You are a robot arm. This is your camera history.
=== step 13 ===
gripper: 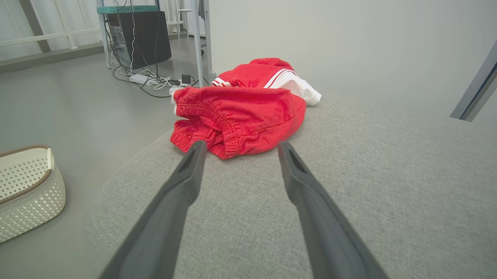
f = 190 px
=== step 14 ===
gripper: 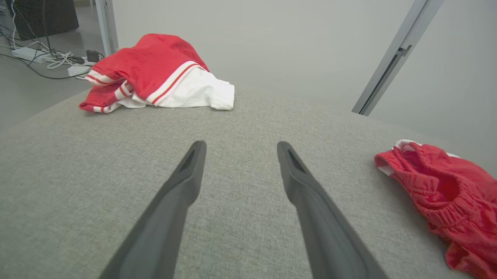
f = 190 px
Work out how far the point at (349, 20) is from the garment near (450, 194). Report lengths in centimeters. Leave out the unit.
55.0
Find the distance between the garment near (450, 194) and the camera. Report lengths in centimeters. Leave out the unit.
17.7
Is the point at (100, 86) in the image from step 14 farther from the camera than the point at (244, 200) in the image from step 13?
Yes.
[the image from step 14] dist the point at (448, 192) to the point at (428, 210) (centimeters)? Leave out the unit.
3.5
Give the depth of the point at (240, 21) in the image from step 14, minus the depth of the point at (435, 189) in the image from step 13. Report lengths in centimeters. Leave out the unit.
41.4
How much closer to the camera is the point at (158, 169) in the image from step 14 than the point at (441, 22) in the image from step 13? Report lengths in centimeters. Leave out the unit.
31.8
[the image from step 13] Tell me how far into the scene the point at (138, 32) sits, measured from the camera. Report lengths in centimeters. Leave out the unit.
149.0
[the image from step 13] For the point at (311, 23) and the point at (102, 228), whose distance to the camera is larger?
point at (311, 23)
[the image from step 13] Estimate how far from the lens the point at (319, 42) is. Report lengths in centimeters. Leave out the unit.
67.9
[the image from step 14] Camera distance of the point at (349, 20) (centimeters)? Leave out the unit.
54.6
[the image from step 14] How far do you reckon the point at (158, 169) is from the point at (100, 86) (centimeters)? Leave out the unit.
15.8
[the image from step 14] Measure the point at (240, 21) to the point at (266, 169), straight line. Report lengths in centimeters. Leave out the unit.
57.8
